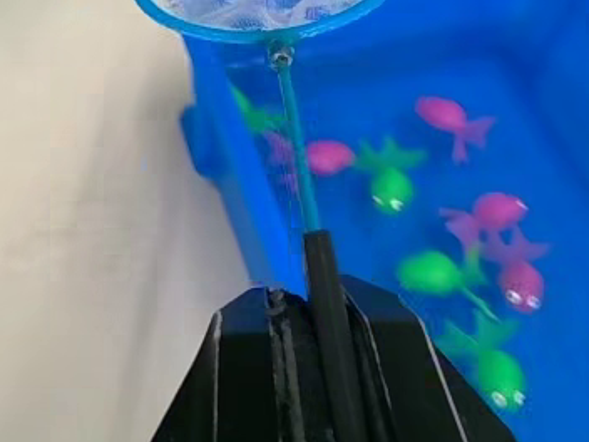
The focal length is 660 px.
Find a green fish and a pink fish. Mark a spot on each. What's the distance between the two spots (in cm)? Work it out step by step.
Green fish: at (389, 163), depth ≈ 29.7 cm
Pink fish: at (440, 113), depth ≈ 29.9 cm
Offset in the image plane ≈ 3.4 cm
Depth offset = 29.9 − 29.7 = 0.2 cm
Straight-line distance = √(offset in the image plane² + depth offset²) = √(3.4² + 0.2²) = 3.4 cm
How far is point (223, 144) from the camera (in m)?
0.229
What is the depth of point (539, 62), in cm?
32.6
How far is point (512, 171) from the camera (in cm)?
30.2
